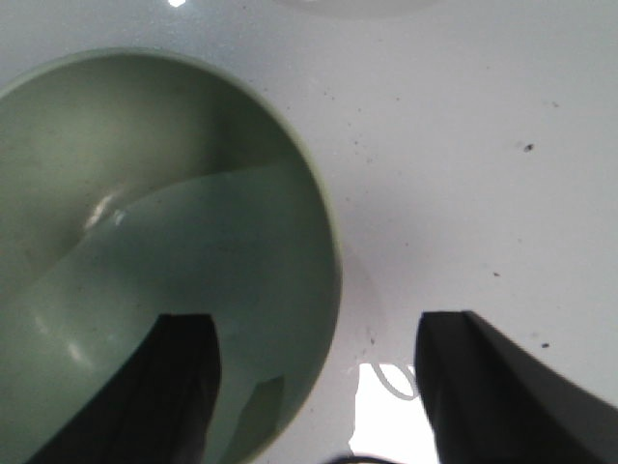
Find the distance between the surface at (379,202) and the camera. Answer in a sentence.

As far as I can tell, the surface at (379,202) is 20.3 cm from the camera.

What's the distance from my viewpoint to the surface at (536,209)? Answer in a sentence.

The surface at (536,209) has a depth from the camera of 20.2 cm.

43 cm — is the surface at (341,198) closer than that to the camera?

Yes

What's the distance from my viewpoint to the surface at (345,449)? Answer in a sentence.

Along the camera's viewing axis, the surface at (345,449) is 19.7 cm out.

Is the surface at (450,304) at less than 30 cm from the camera?

Yes

What's the camera depth reading for the surface at (390,32)? Answer in a sentence.

The distance from the camera to the surface at (390,32) is 20.8 cm.

Checking: how far is the surface at (450,304) from the surface at (536,209)? Answer in a sentence.

The segment joining the surface at (450,304) and the surface at (536,209) has a length of 5.4 cm.

